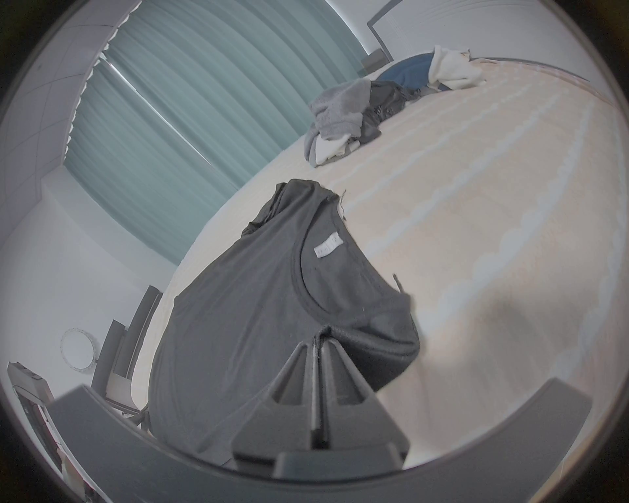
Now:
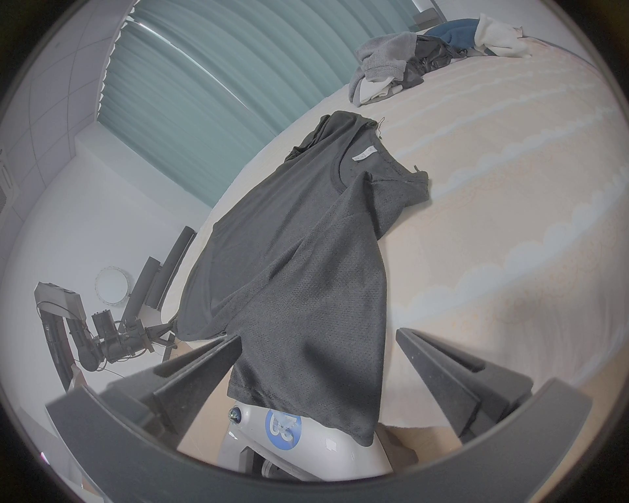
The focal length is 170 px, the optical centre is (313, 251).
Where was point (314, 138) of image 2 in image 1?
[271, 210]
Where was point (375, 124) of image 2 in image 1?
[337, 198]
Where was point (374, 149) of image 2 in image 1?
[340, 240]
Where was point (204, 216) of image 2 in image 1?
[168, 276]
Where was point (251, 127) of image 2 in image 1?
[212, 182]
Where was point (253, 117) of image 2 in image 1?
[213, 172]
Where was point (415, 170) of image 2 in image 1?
[395, 284]
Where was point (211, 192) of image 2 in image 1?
[175, 249]
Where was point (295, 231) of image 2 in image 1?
[259, 351]
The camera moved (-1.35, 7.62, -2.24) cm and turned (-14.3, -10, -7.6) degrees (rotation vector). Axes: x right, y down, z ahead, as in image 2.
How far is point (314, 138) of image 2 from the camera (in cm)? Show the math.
In image 1: (271, 210)
Lens distortion: too large to triangulate
Depth ≈ 31.6 cm
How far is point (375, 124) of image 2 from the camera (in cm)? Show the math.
In image 1: (337, 198)
Lens distortion: too large to triangulate
Depth ≈ 21.7 cm
